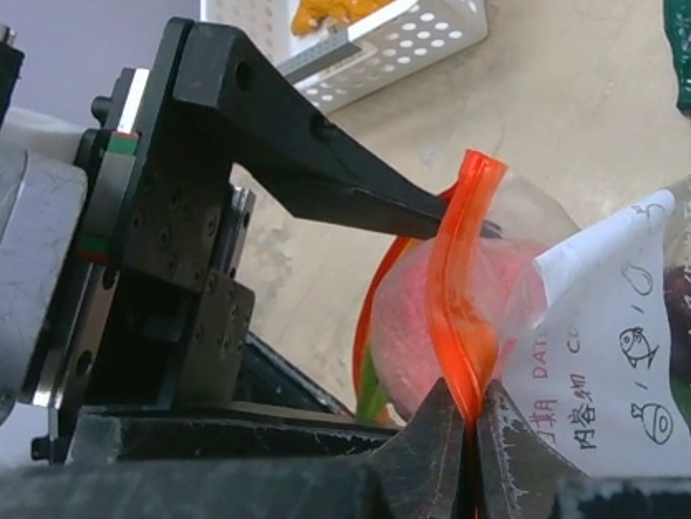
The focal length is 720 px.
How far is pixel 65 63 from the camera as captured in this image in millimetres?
694

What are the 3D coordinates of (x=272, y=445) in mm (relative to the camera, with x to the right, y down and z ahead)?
(-18, 48, 195)

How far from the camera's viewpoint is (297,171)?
0.20 m

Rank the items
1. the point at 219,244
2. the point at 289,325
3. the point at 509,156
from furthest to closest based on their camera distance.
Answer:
the point at 289,325 > the point at 509,156 > the point at 219,244

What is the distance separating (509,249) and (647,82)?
0.24 metres

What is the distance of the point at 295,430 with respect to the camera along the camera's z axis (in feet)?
0.66

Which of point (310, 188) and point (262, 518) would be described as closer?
point (262, 518)

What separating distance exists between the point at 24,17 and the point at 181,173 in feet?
1.84

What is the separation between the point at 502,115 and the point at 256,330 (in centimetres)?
26.4

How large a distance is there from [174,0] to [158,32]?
1.36 inches

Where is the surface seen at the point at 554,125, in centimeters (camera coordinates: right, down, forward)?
(12.9, -8.3, 42.9)

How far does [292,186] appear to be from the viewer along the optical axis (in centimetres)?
21.9

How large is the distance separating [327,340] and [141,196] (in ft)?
1.24

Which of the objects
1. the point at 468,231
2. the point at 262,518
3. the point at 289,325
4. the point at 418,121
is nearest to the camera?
the point at 262,518

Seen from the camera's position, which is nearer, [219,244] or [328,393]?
[219,244]

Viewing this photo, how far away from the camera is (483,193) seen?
0.711 feet

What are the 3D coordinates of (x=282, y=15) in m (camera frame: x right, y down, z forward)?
(-0.052, -0.207, 0.619)

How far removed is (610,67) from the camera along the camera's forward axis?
40.8 cm

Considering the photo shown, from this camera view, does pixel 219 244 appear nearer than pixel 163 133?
No

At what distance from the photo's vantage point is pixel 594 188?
405 millimetres

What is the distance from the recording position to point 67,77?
700 millimetres

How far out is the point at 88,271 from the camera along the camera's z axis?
0.17m

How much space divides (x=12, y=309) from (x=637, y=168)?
34.8 cm
